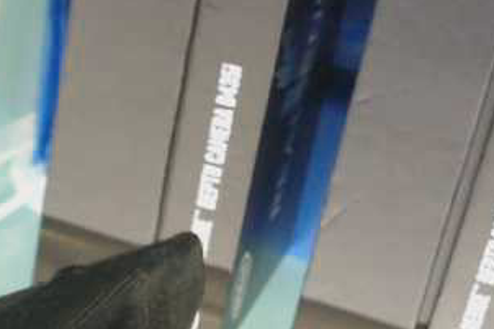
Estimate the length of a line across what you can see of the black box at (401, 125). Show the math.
Actual size ≈ 3.2 cm
Endpoints: (349, 111), (479, 148)
Size in the image = √((479 − 349)² + (148 − 111)²) = 135 px
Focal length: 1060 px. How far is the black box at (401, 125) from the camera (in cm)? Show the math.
Distance from the camera = focal length × actual size / size in the image = 1060 × 3.2 / 135 = 25.1 cm
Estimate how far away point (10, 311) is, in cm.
11.2
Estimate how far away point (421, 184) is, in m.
0.258
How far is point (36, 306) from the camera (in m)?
0.114
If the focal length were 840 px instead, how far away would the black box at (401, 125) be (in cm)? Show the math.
Distance from the camera = focal length × actual size / size in the image = 840 × 3.2 / 135 = 19.9 cm
